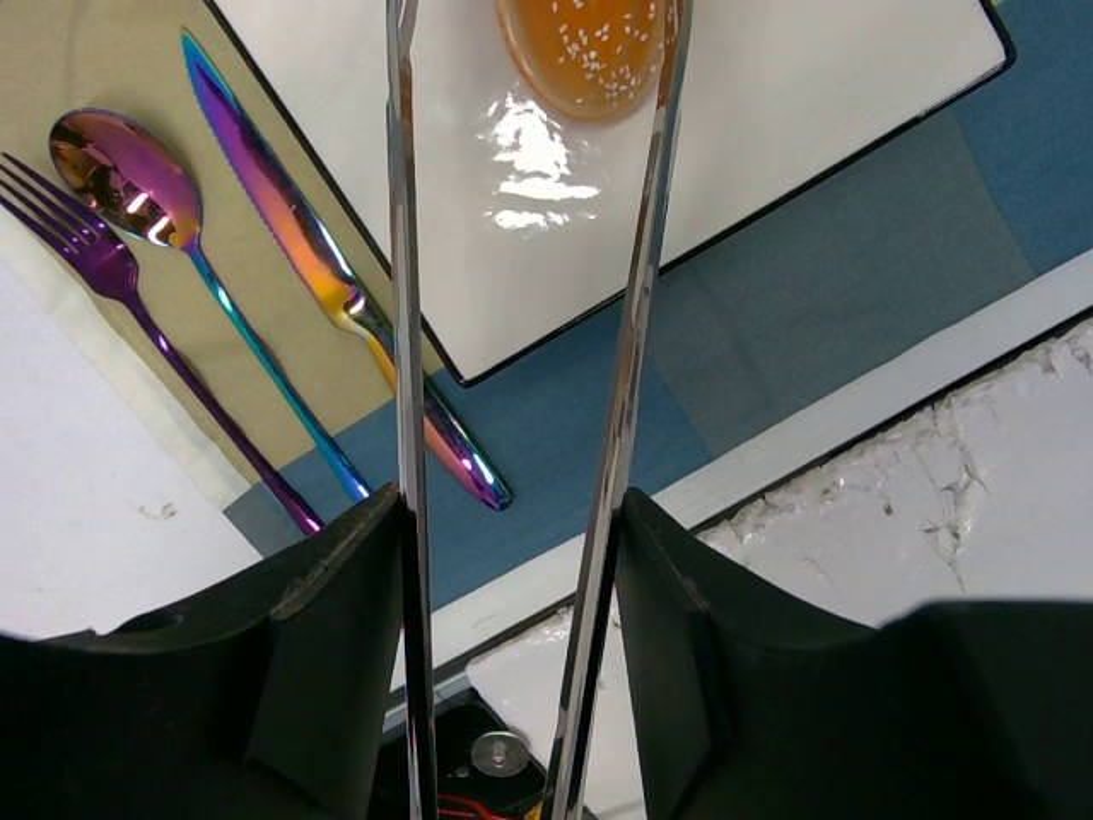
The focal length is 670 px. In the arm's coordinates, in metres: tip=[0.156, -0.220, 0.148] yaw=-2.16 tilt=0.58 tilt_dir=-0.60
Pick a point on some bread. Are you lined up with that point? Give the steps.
Bread: at (588, 50)
Going straight down, the gripper lands at: (525, 366)
Error right in the image ≈ 0.021 m
Error up in the image ≈ 0.108 m
Image right, in the arm's axes = (cos(yaw), sin(yaw)) = (cos(-2.16), sin(-2.16)) = (-0.556, -0.831)
Image up, in the arm's axes = (-sin(yaw), cos(yaw)) = (0.831, -0.556)
Move = error right * image right + error up * image up = 0.021 * (-0.556, -0.831) + 0.108 * (0.831, -0.556) = (0.078, -0.077) m
Goal = tip + move = (0.156, -0.220) + (0.078, -0.077) = (0.234, -0.297) m
Distance to move = sqrt(0.078^2 + (-0.077)^2) = 0.110 m
Lined up (within 0.02 m)? 0.110 >= 0.02, so no
